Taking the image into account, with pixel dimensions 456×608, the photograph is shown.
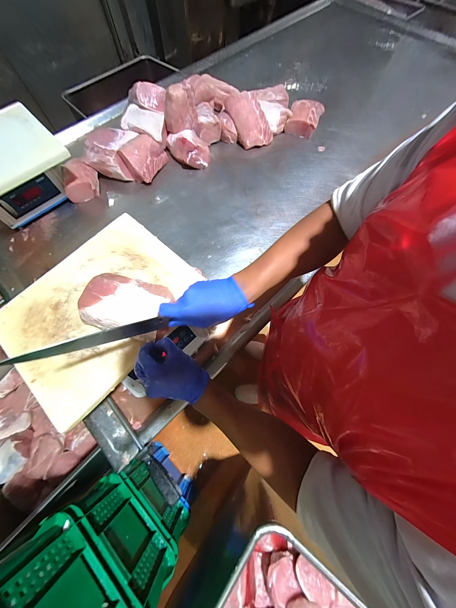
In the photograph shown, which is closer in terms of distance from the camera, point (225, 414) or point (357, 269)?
point (357, 269)

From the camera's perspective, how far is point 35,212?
748mm

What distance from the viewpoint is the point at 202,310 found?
0.34 metres

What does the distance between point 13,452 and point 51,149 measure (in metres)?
1.11

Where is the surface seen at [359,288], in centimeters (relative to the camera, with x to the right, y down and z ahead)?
(12.8, -1.5, 21.1)

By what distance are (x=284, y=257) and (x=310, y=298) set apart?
0.309 feet

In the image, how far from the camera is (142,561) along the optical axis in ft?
2.02

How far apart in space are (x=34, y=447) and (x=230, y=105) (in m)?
1.60

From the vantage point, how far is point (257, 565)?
626 mm

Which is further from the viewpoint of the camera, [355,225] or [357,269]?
[355,225]

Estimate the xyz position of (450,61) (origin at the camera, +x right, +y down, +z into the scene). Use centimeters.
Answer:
(124.7, -136.3, 122.0)

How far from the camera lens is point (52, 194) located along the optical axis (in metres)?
0.75

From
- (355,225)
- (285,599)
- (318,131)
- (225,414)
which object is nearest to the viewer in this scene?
(355,225)

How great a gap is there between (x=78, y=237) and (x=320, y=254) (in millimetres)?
814

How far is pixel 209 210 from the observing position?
77.0 cm

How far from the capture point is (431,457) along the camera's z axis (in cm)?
11.8

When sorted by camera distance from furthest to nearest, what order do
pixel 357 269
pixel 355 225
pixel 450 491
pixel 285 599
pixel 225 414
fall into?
pixel 285 599, pixel 225 414, pixel 355 225, pixel 357 269, pixel 450 491

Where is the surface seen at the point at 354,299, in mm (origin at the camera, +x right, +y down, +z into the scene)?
(124, -5, 212)

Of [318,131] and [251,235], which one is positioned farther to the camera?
[318,131]

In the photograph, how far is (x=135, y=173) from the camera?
0.81 metres

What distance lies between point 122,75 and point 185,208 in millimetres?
1502

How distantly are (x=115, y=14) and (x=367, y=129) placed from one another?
7.320ft

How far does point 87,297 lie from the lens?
16.08 inches
